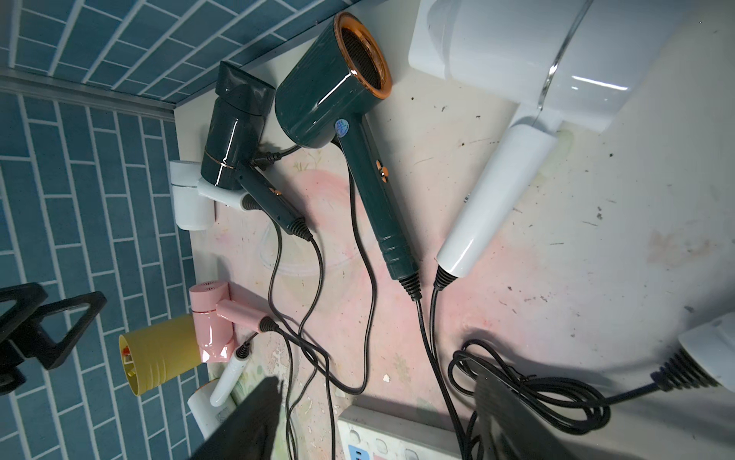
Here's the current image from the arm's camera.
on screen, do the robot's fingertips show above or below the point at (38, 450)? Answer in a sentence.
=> In the image, the robot's fingertips are above the point at (38, 450).
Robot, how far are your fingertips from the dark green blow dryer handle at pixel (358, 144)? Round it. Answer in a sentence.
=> The distance from the fingertips to the dark green blow dryer handle at pixel (358, 144) is 21 cm.
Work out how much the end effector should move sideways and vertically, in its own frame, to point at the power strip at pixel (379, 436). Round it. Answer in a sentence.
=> The alignment correction needed for the power strip at pixel (379, 436) in the gripper's own frame is 1 cm to the right and 25 cm down.
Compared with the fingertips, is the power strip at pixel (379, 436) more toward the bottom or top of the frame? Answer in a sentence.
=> The power strip at pixel (379, 436) is closer to the bottom edge than the fingertips.
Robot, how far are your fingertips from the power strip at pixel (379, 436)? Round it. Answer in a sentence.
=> The distance from the fingertips to the power strip at pixel (379, 436) is 27 cm.
